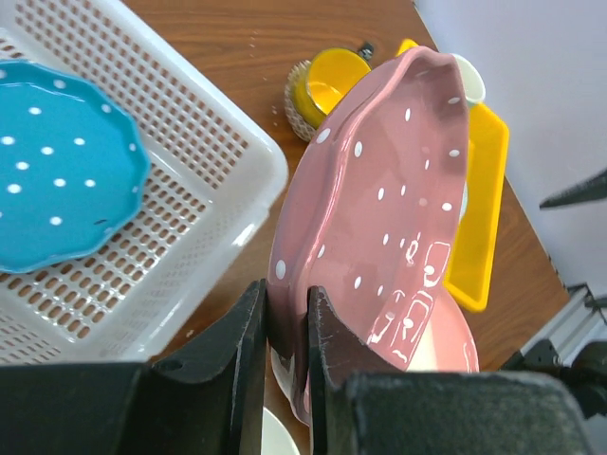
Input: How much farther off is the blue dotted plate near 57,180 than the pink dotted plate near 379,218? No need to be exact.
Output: 13 cm
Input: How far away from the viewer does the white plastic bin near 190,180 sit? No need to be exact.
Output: 40 cm
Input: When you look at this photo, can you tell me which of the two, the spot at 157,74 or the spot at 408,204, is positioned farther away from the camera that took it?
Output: the spot at 157,74
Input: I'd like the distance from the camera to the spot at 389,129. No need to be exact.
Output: 18 cm
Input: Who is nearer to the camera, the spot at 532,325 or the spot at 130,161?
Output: the spot at 130,161
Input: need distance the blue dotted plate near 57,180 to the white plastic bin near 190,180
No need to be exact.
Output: 12 cm
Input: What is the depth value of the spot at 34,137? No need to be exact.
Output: 33 cm
